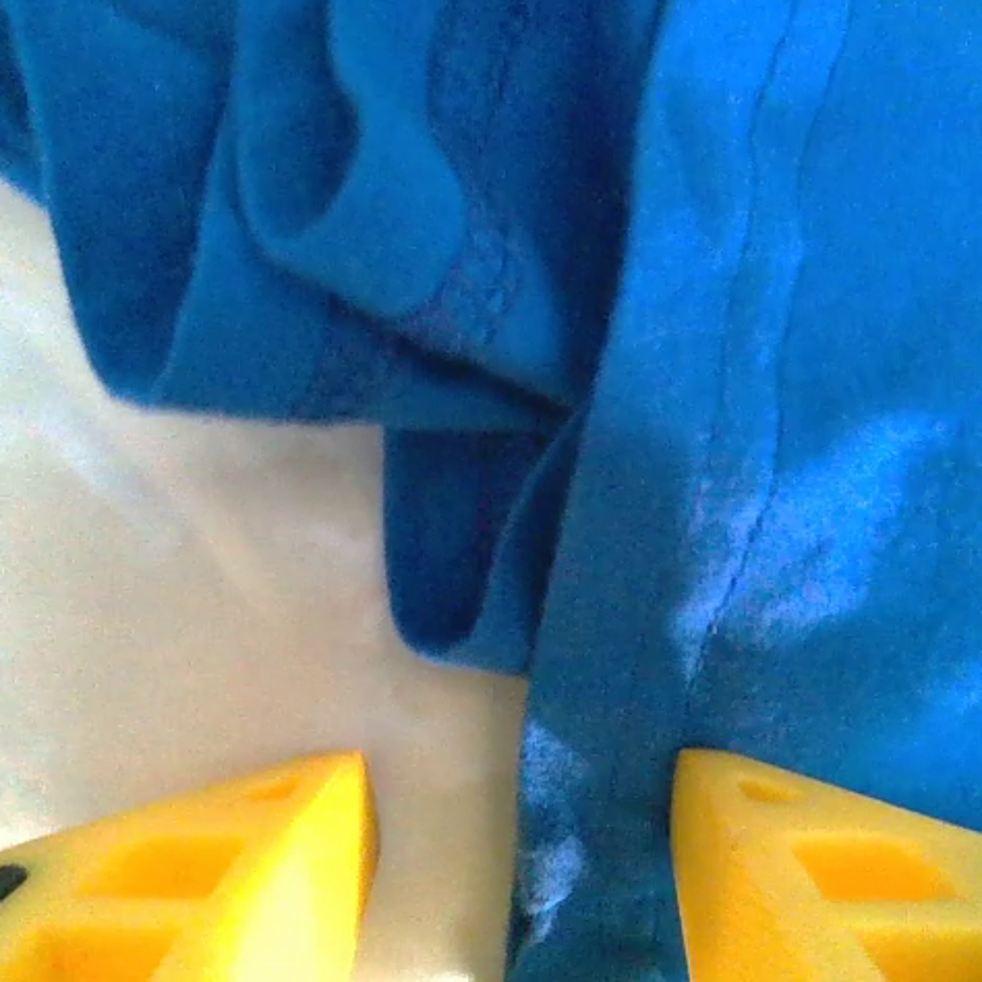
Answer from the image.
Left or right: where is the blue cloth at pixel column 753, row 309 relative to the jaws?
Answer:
right
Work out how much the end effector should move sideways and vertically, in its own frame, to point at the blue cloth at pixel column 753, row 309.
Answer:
right: 22 mm, then up: 53 mm
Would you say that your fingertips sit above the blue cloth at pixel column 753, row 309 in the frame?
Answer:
no
